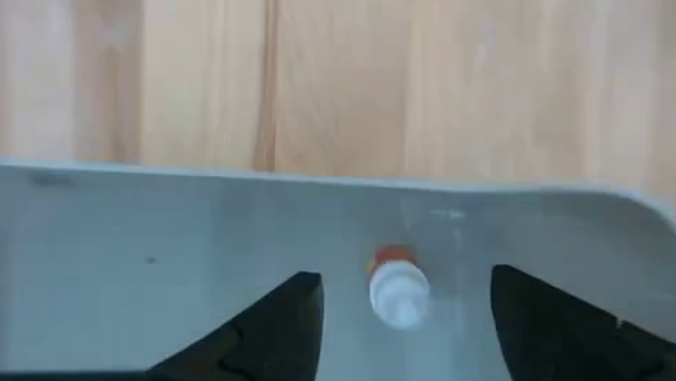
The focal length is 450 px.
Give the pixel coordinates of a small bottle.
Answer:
(397,286)

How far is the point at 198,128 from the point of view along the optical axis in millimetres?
159

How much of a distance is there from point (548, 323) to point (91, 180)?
0.154 meters

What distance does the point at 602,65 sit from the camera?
0.529ft

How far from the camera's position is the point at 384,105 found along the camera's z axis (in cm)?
15.8

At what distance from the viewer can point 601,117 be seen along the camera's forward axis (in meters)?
0.161

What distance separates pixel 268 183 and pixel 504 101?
0.090 m

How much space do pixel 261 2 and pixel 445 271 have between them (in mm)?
115

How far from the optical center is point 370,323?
16.0 cm

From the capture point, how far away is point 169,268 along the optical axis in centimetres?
16.2

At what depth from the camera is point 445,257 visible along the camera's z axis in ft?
0.523

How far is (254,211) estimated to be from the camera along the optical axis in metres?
0.160

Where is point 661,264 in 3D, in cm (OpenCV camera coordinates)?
(12.3, 2.8, 15.9)

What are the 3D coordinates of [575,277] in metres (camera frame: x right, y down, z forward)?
(0.089, 0.032, 0.159)

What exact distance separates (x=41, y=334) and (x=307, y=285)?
12.7 centimetres
